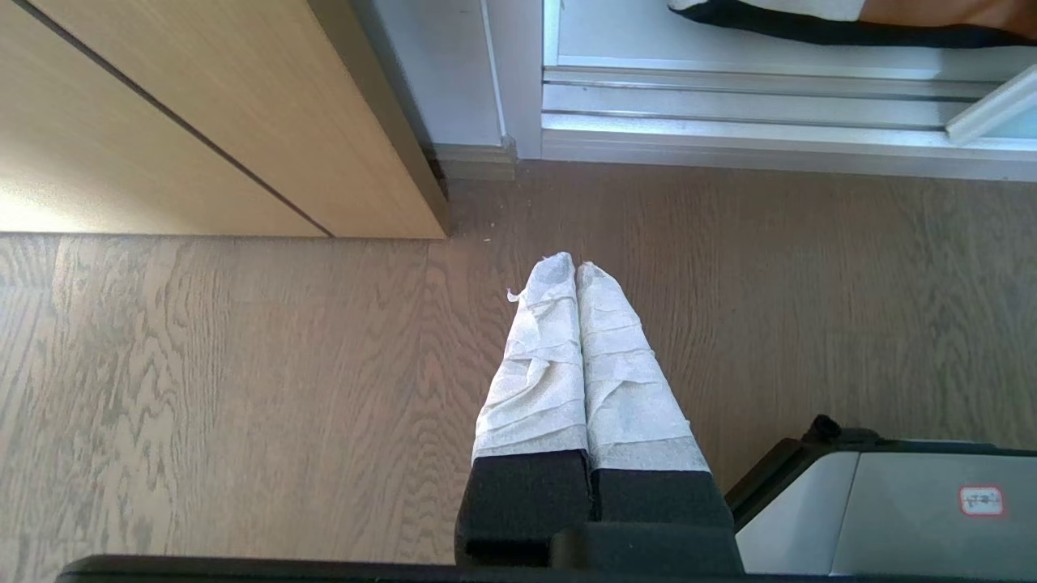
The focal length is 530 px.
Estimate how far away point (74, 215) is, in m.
0.656
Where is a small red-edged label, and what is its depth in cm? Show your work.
Pixel: (981, 499)
Opposite edges: (959, 500), (1003, 500)
Size in the image = 1003 - 959 = 44 px
Physical size ~ 3.4 cm
Depth = focal length * physical size / size in the image = 530 * 3.4 / 44 = 41.0 cm
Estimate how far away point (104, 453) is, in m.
0.689
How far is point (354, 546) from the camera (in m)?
0.664
